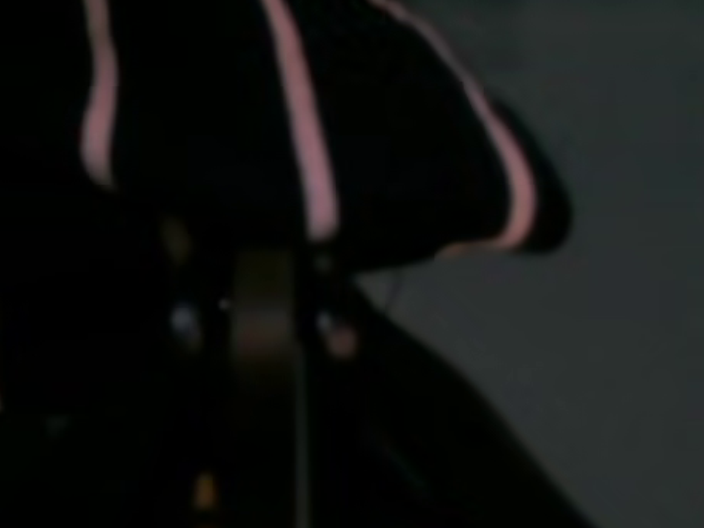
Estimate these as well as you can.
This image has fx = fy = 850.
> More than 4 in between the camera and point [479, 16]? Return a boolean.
true
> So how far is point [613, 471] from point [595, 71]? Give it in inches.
4.1
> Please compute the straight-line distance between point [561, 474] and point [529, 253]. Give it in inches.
2.3
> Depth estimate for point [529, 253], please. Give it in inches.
8.8
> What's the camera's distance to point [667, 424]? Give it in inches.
9.0
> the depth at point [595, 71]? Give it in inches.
9.0
